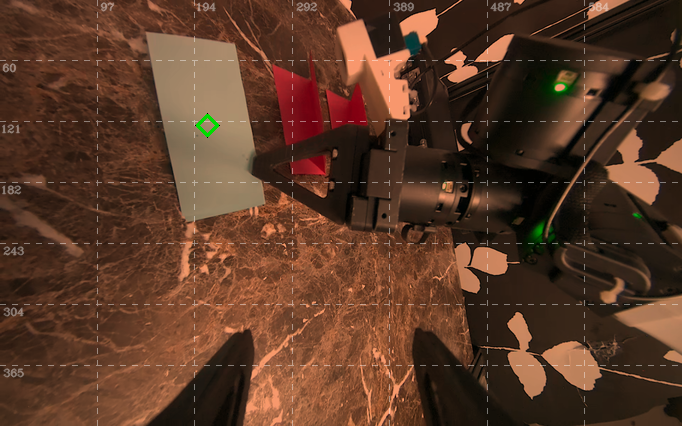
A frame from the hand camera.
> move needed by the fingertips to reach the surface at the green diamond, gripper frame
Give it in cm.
left 9.4 centimetres, up 5.9 centimetres, forward 12.1 centimetres
